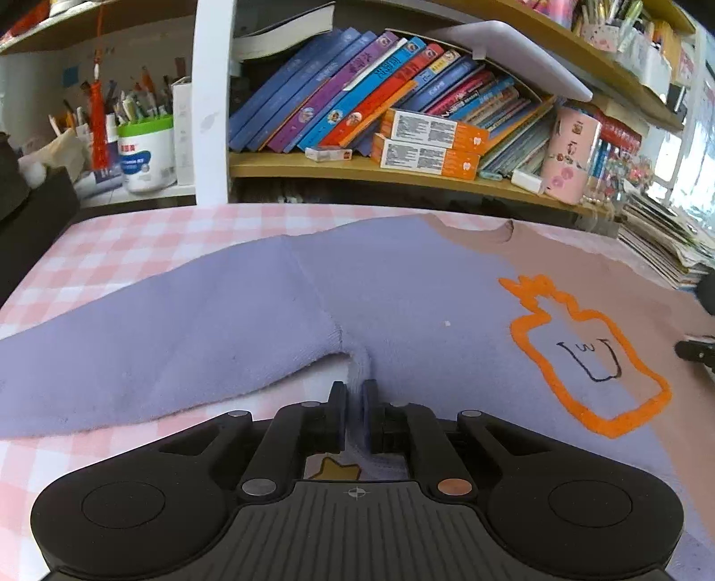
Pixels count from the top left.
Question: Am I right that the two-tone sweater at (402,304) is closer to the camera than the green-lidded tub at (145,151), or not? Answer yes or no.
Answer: yes

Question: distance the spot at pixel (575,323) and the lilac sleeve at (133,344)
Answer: 333 mm

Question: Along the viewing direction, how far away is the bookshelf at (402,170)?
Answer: 412 mm

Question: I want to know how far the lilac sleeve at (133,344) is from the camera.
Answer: 169 mm

